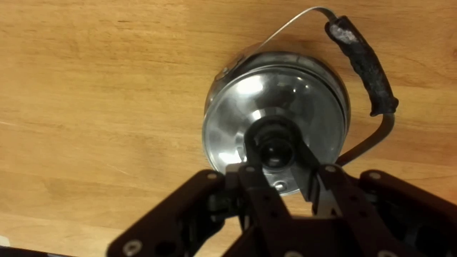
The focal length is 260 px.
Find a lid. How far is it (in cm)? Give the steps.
Position in the image: (275, 90)
Edges: (203, 123), (342, 110)
Apparent size = √((342 - 203)² + (123 - 110)²) = 140 px
Real size ≈ 9.4 cm
Distance from the camera = focal length · real size / apparent size = 260 · 9.4 / 140 = 17.5 cm
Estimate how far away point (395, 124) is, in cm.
24.7
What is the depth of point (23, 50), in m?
0.263
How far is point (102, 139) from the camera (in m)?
0.297
